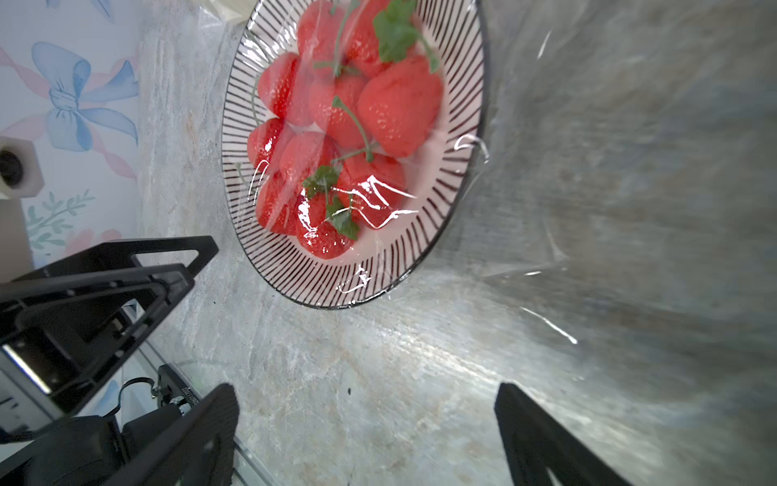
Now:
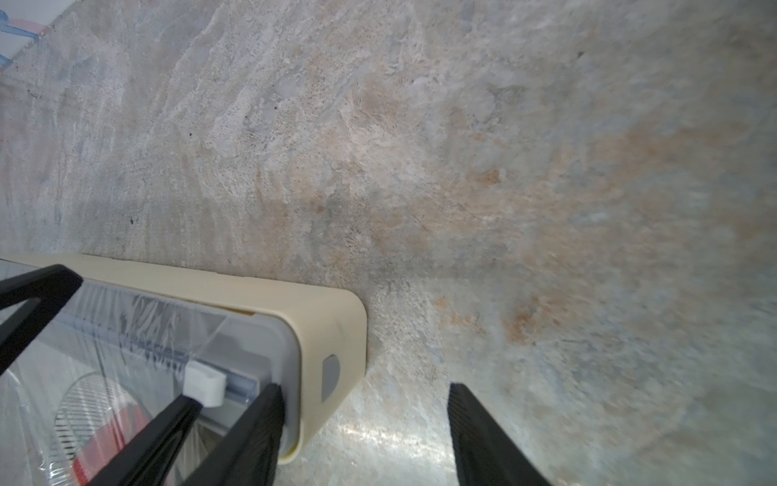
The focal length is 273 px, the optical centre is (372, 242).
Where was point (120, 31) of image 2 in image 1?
out of view
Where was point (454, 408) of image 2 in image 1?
on the gripper
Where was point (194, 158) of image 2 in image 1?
out of view
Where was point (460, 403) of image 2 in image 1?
on the gripper
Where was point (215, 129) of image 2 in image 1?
out of view
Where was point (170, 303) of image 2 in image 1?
out of view
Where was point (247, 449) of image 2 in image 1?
on the gripper
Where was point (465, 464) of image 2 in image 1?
on the gripper
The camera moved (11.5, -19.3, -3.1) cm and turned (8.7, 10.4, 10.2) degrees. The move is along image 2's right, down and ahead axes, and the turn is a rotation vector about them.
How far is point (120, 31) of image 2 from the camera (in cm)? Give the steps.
Match in image 1: out of view, so can't triangulate
Estimated depth ≈ 26.0 cm
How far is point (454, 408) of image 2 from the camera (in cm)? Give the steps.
Match in image 1: it moves with the camera, so can't triangulate
Estimated depth ≈ 9.3 cm
